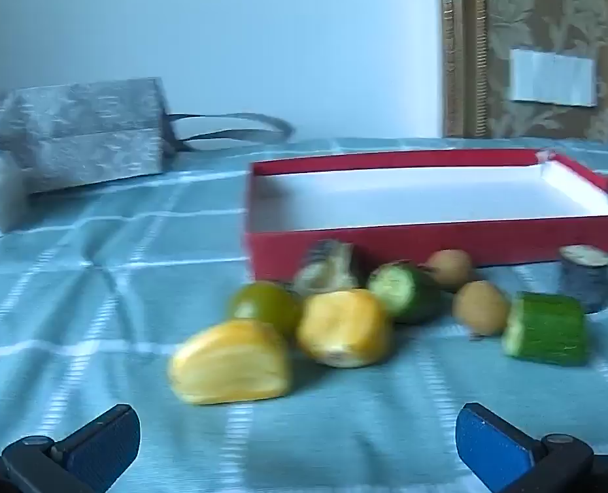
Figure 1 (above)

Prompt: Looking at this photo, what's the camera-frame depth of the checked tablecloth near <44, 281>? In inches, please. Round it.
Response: Approximately 13 inches.

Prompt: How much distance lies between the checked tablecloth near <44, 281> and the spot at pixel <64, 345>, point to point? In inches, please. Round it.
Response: Approximately 4 inches.

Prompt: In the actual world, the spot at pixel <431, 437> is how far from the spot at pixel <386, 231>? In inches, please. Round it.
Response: Approximately 5 inches.

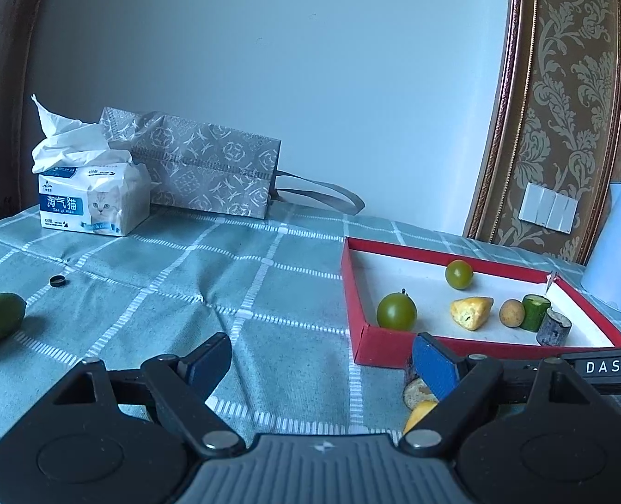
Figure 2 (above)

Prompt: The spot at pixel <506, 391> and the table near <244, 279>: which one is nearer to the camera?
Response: The spot at pixel <506, 391>.

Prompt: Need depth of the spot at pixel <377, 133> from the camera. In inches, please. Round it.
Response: Approximately 28 inches.

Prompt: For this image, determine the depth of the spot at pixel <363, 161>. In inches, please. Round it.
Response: Approximately 29 inches.

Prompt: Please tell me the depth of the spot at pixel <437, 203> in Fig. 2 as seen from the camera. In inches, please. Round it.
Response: Approximately 30 inches.

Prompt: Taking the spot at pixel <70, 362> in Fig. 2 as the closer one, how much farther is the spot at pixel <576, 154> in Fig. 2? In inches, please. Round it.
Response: Approximately 18 inches.

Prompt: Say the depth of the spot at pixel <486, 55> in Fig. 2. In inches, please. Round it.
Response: Approximately 24 inches.

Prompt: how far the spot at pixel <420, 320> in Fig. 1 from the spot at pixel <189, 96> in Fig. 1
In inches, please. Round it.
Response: Approximately 27 inches.

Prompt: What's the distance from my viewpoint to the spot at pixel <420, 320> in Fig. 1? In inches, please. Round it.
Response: Approximately 10 inches.

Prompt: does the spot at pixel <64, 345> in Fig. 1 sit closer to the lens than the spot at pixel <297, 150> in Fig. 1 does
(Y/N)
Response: Y.

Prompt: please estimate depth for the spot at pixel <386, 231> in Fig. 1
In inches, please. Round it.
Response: Approximately 11 inches.

